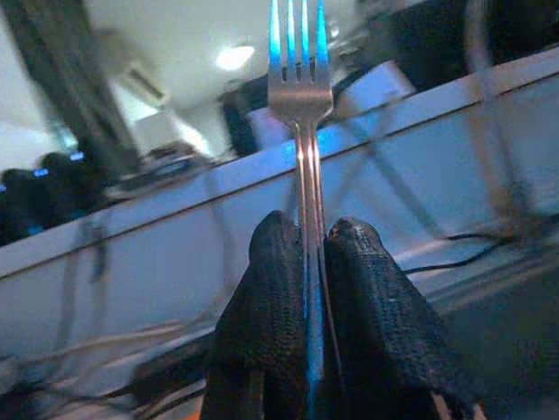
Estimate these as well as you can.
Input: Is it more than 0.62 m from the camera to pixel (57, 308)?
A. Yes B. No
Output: B
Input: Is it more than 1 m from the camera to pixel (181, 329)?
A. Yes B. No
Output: B
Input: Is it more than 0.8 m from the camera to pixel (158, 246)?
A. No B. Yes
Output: A
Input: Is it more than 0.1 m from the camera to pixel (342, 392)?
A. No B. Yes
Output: A
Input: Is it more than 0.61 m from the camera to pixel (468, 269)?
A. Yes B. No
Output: B
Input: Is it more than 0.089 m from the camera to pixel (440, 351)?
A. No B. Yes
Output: A
